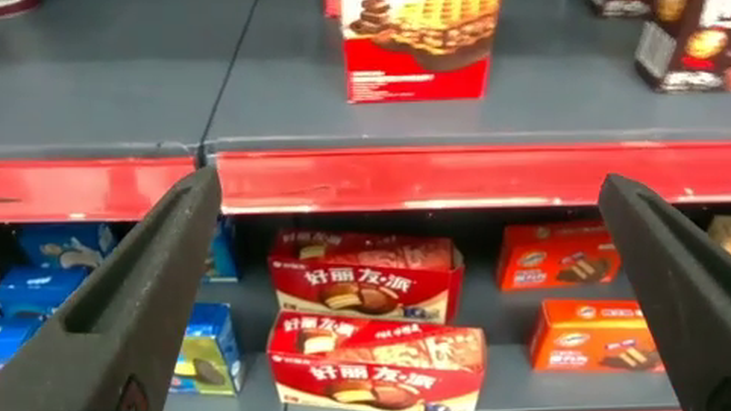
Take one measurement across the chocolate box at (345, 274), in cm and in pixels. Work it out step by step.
True span ≈ 24.6 cm
Opposite edges: (271, 271), (462, 281)
Span in the image = sqrt((462 - 271)^2 + (281 - 271)^2) = 191 px
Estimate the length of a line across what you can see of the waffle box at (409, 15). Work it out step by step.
True span ≈ 10.6 cm
Opposite edges: (340, 15), (498, 15)
Span in the image = 498 - 340 = 158 px
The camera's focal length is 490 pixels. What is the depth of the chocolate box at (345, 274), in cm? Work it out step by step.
Distance = focal length * true span / span in the image = 490 * 24.6 / 191 = 63.1 cm
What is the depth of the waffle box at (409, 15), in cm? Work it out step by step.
Distance = focal length * true span / span in the image = 490 * 10.6 / 158 = 32.9 cm
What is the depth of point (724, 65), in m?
0.335
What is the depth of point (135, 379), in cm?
7.9
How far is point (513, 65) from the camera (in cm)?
38.9
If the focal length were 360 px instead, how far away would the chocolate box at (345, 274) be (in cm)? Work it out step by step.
Distance = focal length * true span / span in the image = 360 * 24.6 / 191 = 46.4 cm
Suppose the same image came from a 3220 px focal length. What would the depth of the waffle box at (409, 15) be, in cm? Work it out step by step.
Distance = focal length * true span / span in the image = 3220 * 10.6 / 158 = 216.0 cm
